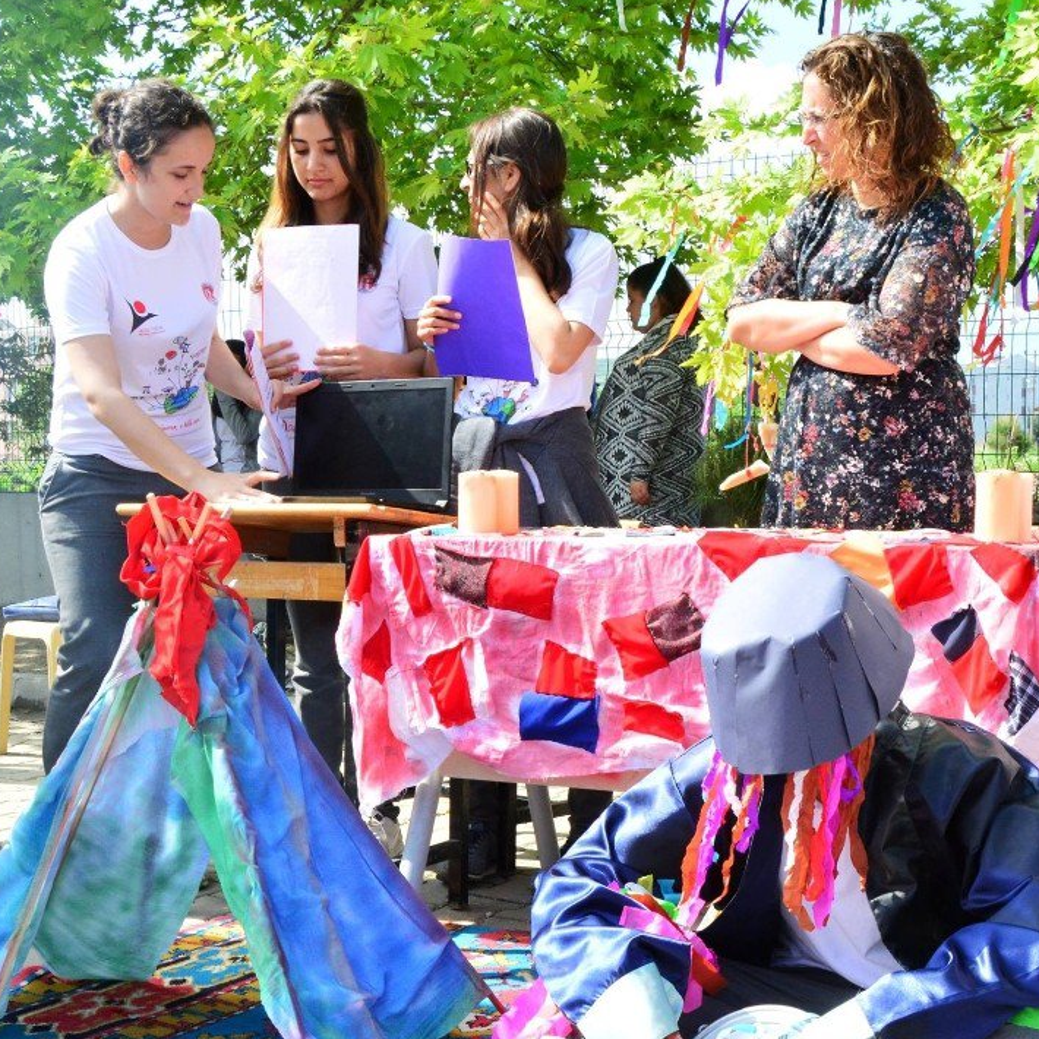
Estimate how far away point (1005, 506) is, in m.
3.240
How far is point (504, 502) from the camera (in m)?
3.531
